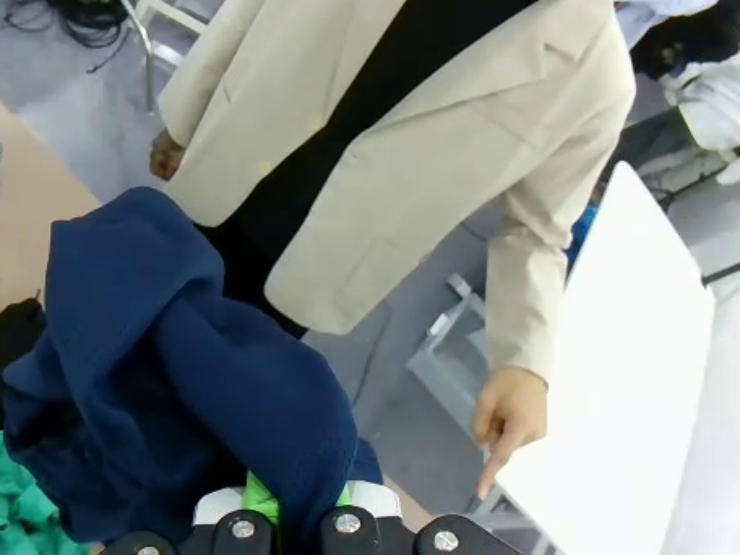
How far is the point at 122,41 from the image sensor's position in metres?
1.952

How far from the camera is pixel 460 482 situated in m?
2.015

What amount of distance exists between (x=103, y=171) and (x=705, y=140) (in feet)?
9.003

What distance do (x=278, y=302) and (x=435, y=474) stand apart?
129.4 centimetres

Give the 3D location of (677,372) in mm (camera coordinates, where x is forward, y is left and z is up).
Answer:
(1444, -838, -239)

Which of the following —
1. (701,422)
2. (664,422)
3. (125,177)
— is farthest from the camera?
(701,422)

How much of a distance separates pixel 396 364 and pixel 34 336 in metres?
1.562

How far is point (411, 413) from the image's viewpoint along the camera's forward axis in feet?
6.608

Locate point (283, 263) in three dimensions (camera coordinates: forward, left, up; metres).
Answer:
(0.862, 0.126, 0.021)

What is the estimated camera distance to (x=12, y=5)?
1761mm

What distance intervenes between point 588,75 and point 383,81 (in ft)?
0.726

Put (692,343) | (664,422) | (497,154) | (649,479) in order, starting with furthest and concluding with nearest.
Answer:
(692,343), (664,422), (649,479), (497,154)

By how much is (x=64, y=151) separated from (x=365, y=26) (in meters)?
1.461

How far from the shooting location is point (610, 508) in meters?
1.114

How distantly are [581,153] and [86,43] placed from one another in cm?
188.7

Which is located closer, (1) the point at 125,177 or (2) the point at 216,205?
(2) the point at 216,205

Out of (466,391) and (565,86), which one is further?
(466,391)

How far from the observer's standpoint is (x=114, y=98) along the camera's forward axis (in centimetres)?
184.6

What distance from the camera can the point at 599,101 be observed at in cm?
60.3

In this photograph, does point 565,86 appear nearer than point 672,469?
Yes

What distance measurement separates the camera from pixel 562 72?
573 mm

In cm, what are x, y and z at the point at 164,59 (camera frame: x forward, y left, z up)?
(201.6, 74.4, 82.7)

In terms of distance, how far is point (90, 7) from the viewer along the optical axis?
1.910m
